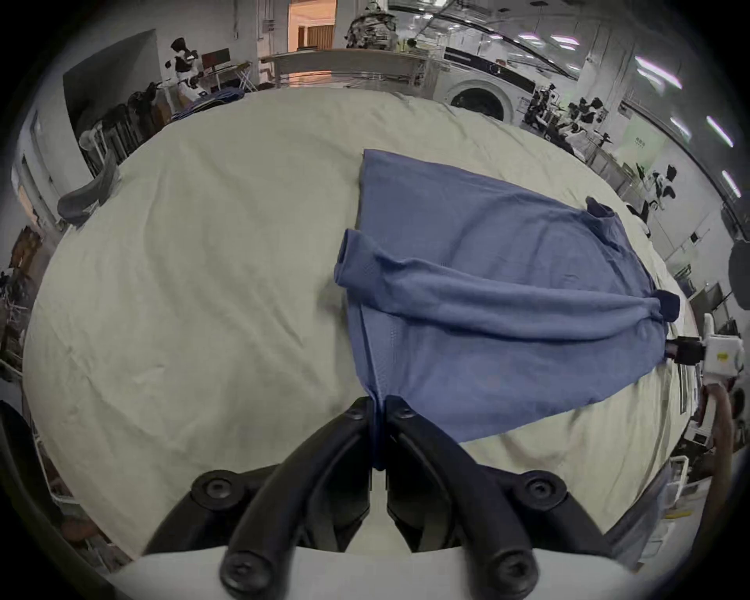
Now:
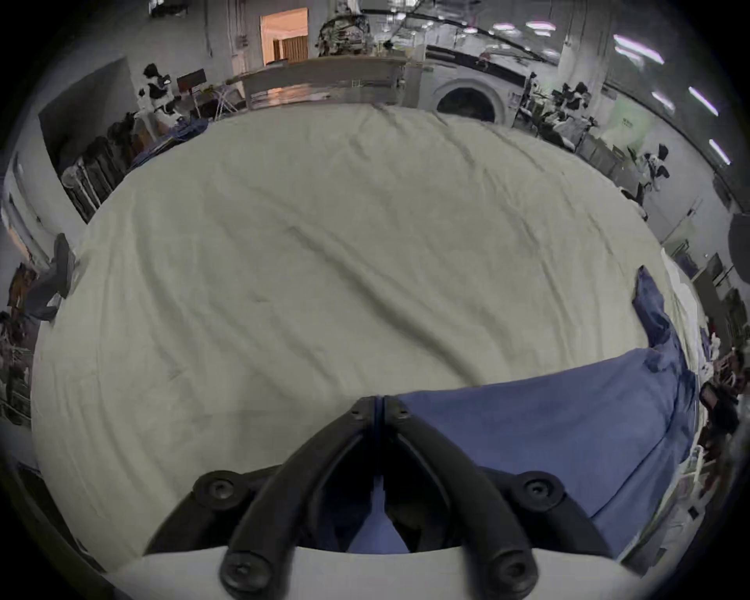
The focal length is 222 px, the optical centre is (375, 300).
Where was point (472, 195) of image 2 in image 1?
[456, 149]
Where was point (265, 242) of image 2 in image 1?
[309, 151]
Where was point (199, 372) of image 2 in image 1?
[252, 205]
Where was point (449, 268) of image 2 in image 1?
[431, 176]
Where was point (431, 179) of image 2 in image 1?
[427, 137]
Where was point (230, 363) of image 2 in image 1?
[278, 199]
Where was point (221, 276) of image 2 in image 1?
[276, 164]
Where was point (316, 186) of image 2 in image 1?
[345, 131]
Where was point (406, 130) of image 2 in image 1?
[415, 110]
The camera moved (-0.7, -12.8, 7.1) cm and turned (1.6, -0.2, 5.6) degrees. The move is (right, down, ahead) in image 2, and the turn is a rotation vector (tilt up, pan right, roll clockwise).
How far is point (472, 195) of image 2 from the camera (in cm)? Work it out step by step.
In image 1: (456, 149)
Lens distortion: too large to triangulate
Estimated depth ≈ 24.0 cm
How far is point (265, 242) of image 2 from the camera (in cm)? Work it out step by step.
In image 1: (309, 151)
Lens distortion: too large to triangulate
Estimated depth ≈ 17.6 cm
